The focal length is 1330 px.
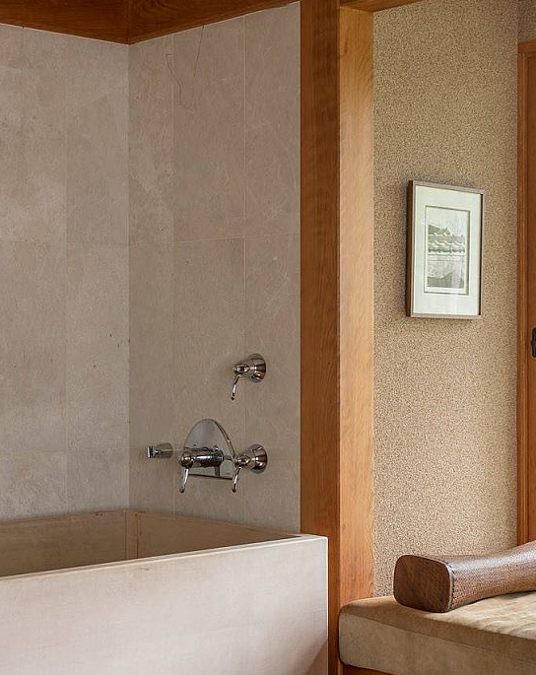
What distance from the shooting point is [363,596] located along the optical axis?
3.58 meters

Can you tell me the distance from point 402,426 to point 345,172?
2.40 feet

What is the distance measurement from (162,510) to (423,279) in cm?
106

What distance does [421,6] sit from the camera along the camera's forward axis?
3872 millimetres

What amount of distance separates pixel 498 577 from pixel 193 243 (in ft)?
4.30

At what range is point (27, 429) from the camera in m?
3.90

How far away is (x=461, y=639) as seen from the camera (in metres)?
3.21

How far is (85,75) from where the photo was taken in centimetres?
408

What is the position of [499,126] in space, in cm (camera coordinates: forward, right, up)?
(411, 70, 64)

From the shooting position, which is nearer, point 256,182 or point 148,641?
point 148,641

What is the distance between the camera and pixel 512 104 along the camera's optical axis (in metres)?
4.16

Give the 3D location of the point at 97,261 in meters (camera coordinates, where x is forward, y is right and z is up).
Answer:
(4.09, -0.53, 0.23)

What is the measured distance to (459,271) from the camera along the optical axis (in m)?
3.91

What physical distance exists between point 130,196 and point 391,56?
0.95 meters

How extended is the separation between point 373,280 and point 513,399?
0.78 meters

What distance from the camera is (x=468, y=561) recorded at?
135 inches

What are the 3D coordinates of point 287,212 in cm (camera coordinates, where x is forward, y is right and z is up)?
(368, 5, 34)

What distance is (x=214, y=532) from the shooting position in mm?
3774

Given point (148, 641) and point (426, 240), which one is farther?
point (426, 240)

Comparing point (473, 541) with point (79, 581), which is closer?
point (79, 581)

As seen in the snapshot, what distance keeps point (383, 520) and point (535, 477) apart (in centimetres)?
67
